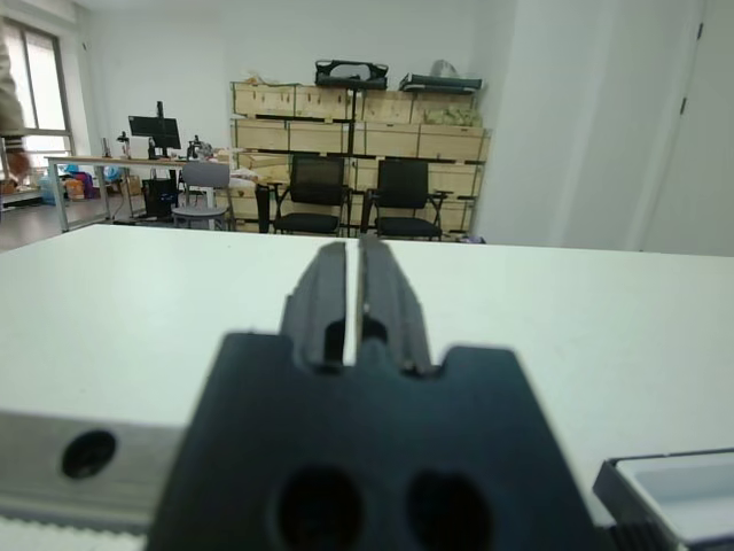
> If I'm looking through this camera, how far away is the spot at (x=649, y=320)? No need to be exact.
The spot at (x=649, y=320) is at a depth of 15 inches.
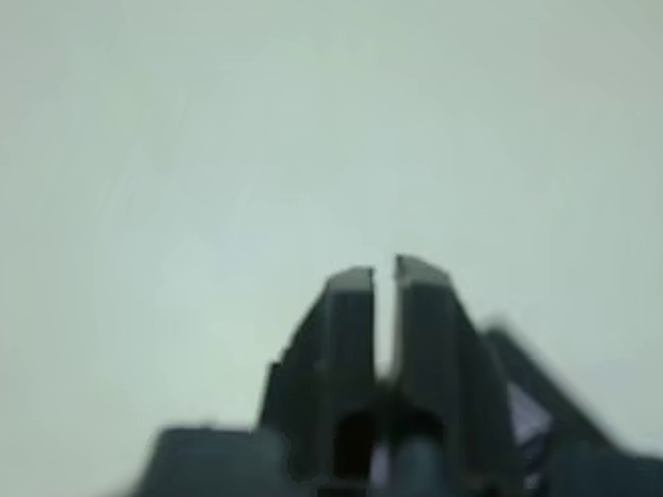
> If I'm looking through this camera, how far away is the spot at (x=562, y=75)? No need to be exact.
The spot at (x=562, y=75) is at a depth of 12 inches.
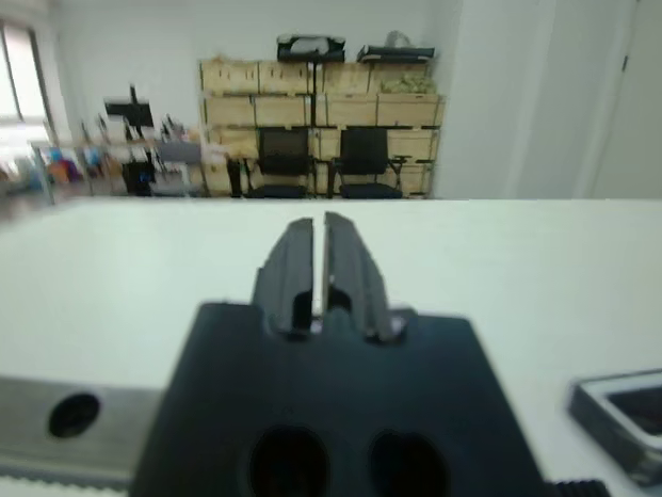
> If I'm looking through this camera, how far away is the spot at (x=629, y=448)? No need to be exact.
The spot at (x=629, y=448) is at a depth of 6 inches.
